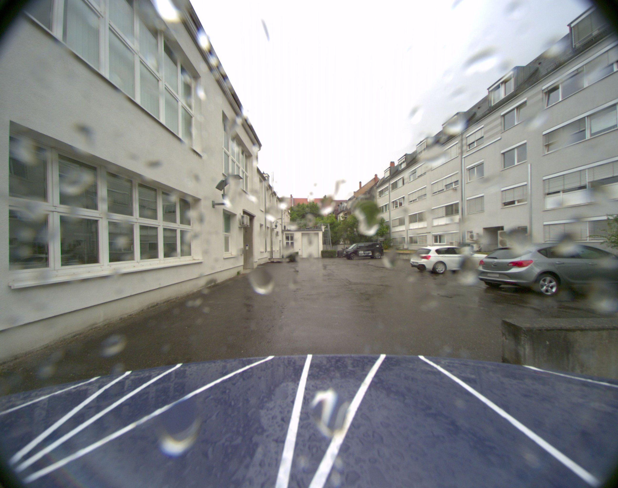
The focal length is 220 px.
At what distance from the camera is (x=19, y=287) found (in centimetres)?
312

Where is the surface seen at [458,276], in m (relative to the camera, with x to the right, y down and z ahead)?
(7.51, 1.53, 10.96)

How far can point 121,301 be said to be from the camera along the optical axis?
4.39m

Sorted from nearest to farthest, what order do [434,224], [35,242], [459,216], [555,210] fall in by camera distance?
[35,242] < [555,210] < [459,216] < [434,224]

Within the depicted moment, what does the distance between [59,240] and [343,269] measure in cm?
1308

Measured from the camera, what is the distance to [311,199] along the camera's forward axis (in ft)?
212

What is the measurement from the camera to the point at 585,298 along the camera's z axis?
20.6 feet

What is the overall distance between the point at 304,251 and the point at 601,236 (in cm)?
2605

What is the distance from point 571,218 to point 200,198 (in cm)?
2067

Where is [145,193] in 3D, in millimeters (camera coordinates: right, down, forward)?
(-4425, -1422, 5826)

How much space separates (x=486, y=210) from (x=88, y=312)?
25012 millimetres

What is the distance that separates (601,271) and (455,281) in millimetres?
3981

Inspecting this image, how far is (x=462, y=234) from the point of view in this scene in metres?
21.8

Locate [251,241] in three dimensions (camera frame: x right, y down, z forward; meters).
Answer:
(-3.85, -0.29, 14.16)

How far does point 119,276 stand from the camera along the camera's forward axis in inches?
184

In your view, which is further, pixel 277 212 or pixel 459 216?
pixel 277 212

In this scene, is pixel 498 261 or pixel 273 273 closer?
pixel 498 261

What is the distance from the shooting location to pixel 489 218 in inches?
740

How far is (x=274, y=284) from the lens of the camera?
932cm

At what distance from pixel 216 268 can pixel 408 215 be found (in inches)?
1167

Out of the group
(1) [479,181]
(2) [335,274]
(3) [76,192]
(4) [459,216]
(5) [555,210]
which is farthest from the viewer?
(4) [459,216]

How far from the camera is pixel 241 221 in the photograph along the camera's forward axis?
11036 millimetres

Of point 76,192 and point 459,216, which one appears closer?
point 76,192
